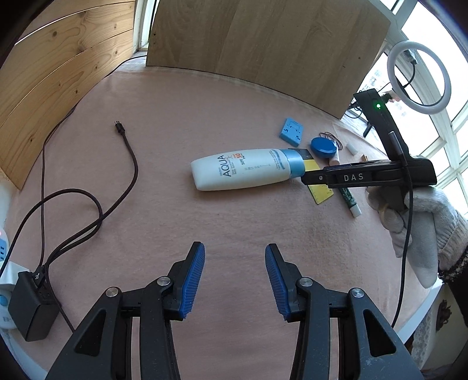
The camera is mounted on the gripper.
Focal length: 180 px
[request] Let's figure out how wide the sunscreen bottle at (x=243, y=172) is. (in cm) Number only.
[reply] 4.3
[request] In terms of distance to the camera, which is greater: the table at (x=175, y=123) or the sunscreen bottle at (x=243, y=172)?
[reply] table
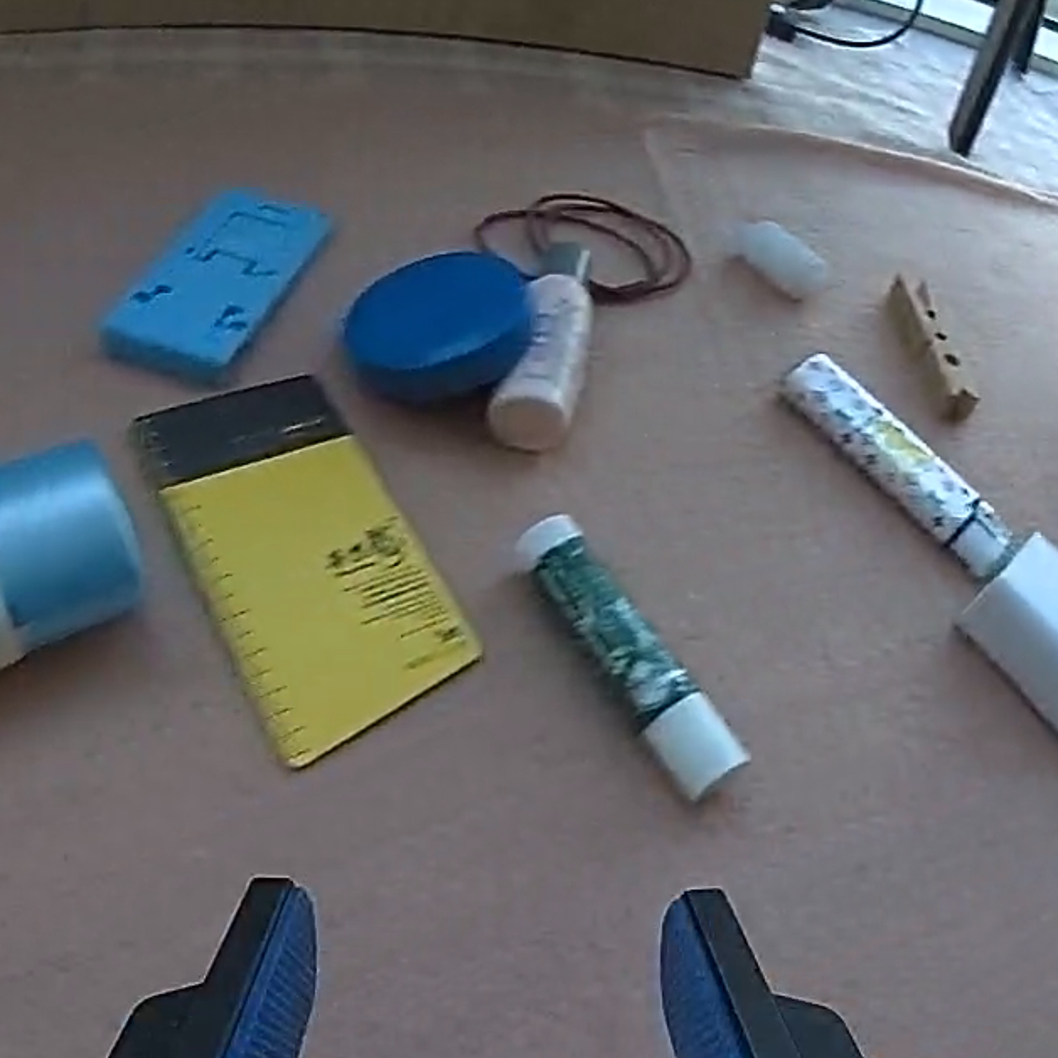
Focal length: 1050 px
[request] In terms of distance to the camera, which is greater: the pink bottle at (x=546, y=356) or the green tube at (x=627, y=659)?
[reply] pink bottle
